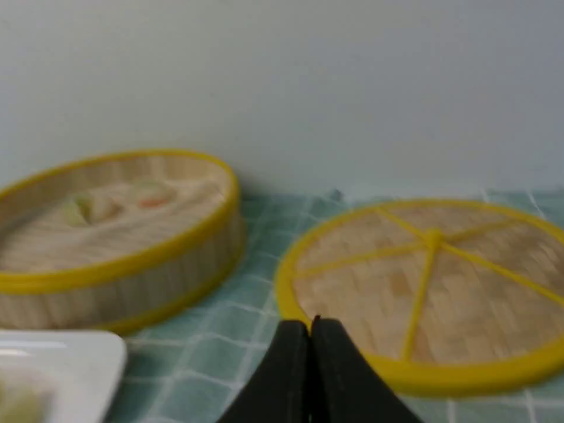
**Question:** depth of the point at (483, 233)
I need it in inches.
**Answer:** 18.2in.

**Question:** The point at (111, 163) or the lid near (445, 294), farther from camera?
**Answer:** The point at (111, 163).

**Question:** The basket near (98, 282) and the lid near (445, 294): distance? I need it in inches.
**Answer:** 10.0in.

